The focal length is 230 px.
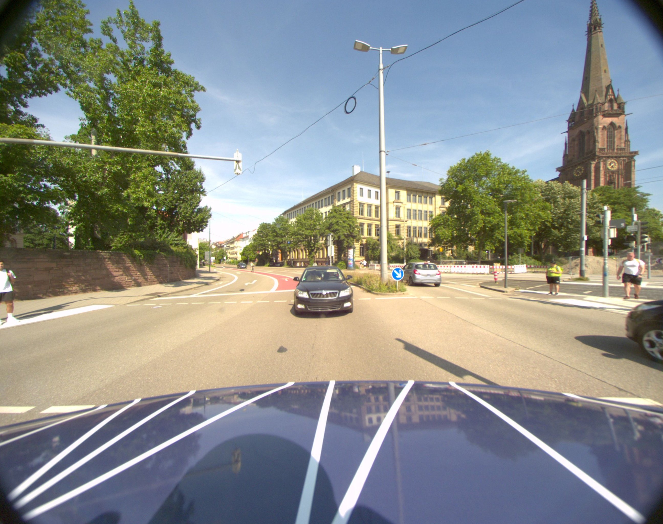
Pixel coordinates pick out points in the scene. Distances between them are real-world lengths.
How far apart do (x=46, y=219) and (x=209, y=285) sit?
10541mm

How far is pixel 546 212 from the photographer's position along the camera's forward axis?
36.3 metres

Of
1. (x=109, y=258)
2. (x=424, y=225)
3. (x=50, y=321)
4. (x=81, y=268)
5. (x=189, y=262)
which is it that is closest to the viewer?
(x=50, y=321)

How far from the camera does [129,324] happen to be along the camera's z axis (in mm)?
7106

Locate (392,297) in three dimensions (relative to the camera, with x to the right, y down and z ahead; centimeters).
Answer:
(259, 145, 1013)

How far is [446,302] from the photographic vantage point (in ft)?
29.7

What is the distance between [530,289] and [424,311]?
10126 millimetres

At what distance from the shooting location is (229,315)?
7.92 metres

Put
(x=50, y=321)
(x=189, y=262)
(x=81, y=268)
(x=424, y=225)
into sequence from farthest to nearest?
(x=424, y=225), (x=189, y=262), (x=81, y=268), (x=50, y=321)

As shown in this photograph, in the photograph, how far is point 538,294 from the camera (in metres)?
11.1

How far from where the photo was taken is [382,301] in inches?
372

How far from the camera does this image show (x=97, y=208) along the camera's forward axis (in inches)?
497

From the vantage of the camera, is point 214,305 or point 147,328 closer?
point 147,328

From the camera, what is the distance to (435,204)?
199 ft

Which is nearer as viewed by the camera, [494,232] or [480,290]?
[480,290]

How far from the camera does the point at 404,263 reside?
43519 millimetres

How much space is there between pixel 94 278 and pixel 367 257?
1765 inches

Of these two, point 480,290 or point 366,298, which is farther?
point 480,290

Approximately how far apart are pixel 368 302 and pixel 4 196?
14714 mm

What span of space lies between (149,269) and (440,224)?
146 ft

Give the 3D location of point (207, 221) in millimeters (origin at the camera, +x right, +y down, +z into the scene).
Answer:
(-16752, -5733, 31077)

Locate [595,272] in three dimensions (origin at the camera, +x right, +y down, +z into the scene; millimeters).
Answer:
(31381, 909, 27847)

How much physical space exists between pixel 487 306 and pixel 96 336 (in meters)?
11.9
